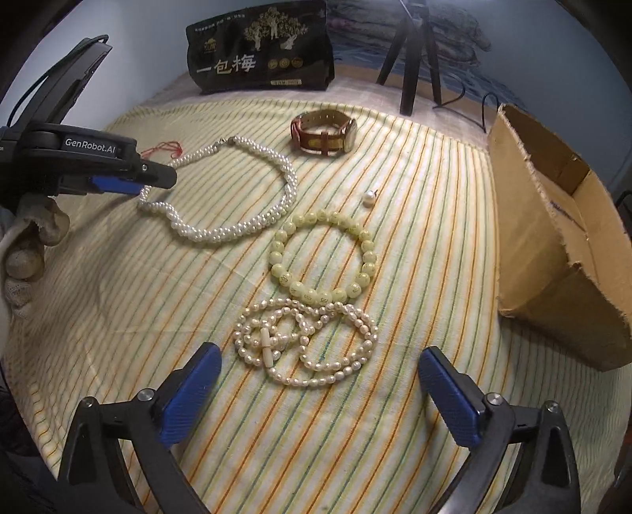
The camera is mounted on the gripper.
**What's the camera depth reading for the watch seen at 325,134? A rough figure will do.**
About 17 centimetres from the camera.

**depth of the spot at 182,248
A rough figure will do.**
Approximately 14 centimetres.

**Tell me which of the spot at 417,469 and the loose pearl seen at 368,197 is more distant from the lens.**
The loose pearl seen at 368,197, by depth.

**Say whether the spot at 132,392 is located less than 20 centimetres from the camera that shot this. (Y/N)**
Y

